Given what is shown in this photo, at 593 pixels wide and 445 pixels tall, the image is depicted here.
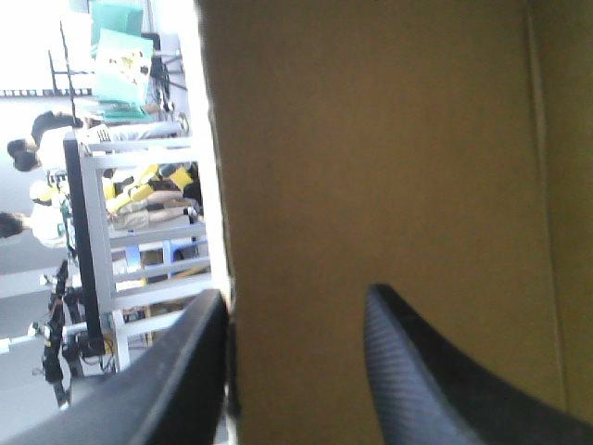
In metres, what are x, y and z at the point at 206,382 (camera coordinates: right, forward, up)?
(-0.017, 0.093, -0.037)

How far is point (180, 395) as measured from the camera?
74 mm

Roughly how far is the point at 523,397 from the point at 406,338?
0.075 feet

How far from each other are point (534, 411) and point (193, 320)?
6.4 centimetres

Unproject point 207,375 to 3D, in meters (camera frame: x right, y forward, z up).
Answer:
(-0.017, 0.094, -0.036)

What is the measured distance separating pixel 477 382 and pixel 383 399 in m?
0.03

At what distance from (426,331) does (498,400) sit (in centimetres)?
2.3

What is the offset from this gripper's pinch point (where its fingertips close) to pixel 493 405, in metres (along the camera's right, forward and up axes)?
(0.027, -0.053, 0.002)

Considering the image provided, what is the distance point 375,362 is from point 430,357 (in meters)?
0.03

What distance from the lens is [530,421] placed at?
0.205 ft

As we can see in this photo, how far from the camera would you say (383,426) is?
0.10 meters

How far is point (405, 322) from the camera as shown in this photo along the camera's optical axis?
0.311ft

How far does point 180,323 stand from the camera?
0.10 m

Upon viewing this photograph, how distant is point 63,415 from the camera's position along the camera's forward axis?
0.07 metres

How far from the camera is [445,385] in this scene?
0.07m

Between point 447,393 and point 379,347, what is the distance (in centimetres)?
3.2

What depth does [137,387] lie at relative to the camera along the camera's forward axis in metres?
0.07

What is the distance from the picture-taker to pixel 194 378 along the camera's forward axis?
8.4 cm

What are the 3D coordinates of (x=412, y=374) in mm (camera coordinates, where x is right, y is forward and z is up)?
(21, 80, -30)
